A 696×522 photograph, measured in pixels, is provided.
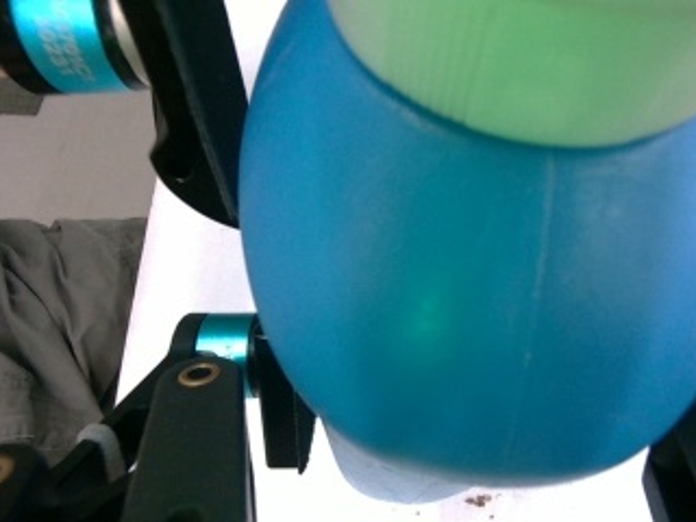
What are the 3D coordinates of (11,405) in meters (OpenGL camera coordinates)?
(-0.237, -0.102, -0.346)

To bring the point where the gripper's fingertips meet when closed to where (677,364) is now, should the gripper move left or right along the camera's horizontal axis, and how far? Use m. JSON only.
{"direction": "right", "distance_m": 0.021}

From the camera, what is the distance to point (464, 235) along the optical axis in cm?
4.5

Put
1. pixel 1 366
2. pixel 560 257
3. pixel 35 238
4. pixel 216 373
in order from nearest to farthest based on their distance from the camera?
pixel 560 257 < pixel 216 373 < pixel 1 366 < pixel 35 238

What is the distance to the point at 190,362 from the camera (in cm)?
7.4

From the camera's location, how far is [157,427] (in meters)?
0.060

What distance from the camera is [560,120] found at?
4.0cm

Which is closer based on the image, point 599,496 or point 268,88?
point 268,88

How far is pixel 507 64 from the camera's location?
0.038 metres

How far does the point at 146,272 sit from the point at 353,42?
0.360m

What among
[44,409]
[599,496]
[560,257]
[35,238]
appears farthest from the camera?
[35,238]

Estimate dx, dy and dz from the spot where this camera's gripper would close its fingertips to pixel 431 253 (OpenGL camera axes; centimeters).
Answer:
(-0.7, 0.7, 6.5)

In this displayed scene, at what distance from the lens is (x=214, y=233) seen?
38.2 cm

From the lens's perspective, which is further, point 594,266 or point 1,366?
point 1,366

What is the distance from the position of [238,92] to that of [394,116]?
0.118 feet

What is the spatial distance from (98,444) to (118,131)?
4.888 ft

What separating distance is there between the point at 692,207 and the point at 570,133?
0.016 m

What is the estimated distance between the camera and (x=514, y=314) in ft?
0.152

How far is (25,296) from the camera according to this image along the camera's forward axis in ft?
1.202

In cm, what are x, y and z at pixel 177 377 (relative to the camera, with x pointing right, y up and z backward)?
(-2.5, -1.7, -7.0)

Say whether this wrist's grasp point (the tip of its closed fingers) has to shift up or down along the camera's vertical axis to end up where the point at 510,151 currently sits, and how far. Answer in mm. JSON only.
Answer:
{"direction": "up", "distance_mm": 17}

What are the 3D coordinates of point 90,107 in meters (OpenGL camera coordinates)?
(-0.743, 0.444, -1.406)

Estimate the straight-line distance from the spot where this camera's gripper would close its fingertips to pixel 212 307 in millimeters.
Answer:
271

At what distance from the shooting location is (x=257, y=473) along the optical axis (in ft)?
1.008

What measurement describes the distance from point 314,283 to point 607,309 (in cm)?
3.1

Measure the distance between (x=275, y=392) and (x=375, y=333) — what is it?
0.047 m

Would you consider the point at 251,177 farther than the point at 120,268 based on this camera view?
No
